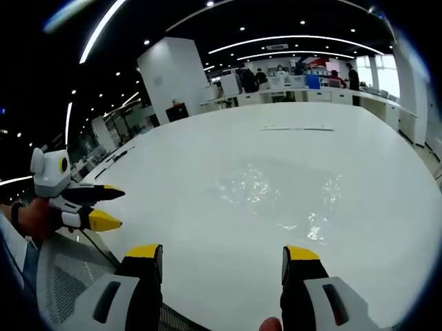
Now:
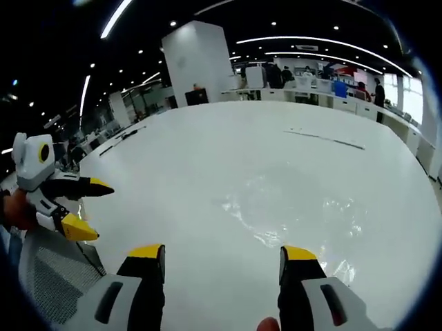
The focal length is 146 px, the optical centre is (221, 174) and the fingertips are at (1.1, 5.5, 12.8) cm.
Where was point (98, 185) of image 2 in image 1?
[111, 190]
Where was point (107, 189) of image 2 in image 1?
[119, 192]
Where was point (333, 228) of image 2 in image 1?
[316, 203]
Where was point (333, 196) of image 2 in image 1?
[313, 176]
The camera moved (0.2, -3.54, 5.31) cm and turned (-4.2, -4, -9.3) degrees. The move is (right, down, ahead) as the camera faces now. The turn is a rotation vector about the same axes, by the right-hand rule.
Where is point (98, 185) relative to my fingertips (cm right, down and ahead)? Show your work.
Same point in image 1: (111, 190)
Lens distortion: too large to triangulate
Depth by eye ~ 17.9 cm
Right of the camera ~ -20.8 cm
Down from the camera ~ 1.9 cm
Offset = (right, down, depth) - fingertips = (-20.8, 1.9, 17.9) - (1.1, 5.5, 12.8) = (-21.9, -3.6, 5.1) cm
Between the fingers? no
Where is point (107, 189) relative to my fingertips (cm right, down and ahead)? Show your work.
Same point in image 1: (119, 192)
Lens distortion: too large to triangulate
Depth by eye ~ 19.4 cm
Right of the camera ~ -19.9 cm
Down from the camera ~ 2.6 cm
Offset = (right, down, depth) - fingertips = (-19.9, 2.6, 19.4) - (1.1, 5.5, 12.8) = (-21.0, -2.9, 6.6) cm
Between the fingers? no
